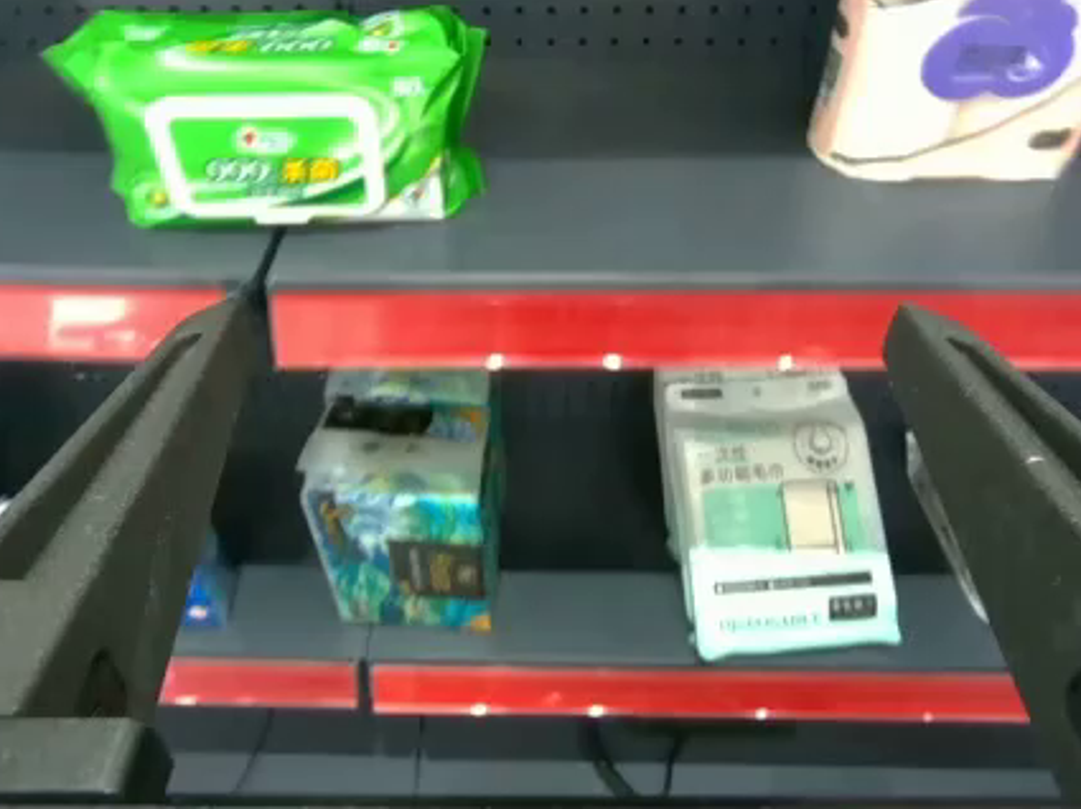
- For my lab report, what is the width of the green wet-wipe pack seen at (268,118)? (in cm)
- Approximately 11.2 cm.
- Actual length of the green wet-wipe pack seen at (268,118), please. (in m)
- Looks like 0.193 m.
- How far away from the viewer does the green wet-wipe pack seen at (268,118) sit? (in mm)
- That's 428 mm.
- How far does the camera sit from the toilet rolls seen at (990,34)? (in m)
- Somewhere near 0.444 m.
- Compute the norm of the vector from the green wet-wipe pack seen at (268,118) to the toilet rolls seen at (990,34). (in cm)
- Estimated: 38.3 cm.
